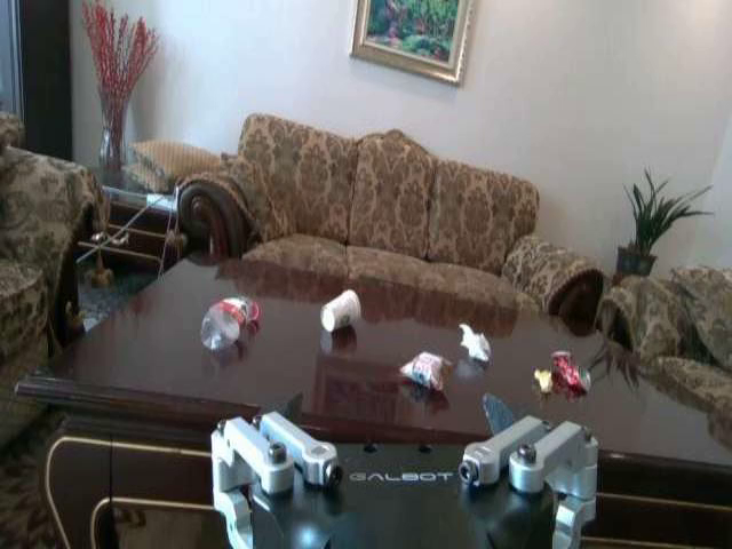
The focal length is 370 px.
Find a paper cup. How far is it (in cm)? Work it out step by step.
Pixel: (339, 313)
Edge pixels: (323, 325), (358, 300)
Span in pixels = sqrt((358 - 323)^2 + (325 - 300)^2) = 43 px
Physical span ≈ 11.3 cm
Distance from the camera = focal length * physical span / span in pixels = 370 * 11.3 / 43 = 97.2 cm
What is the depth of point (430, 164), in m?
2.535
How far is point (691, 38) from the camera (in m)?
2.804
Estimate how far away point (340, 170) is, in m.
2.424
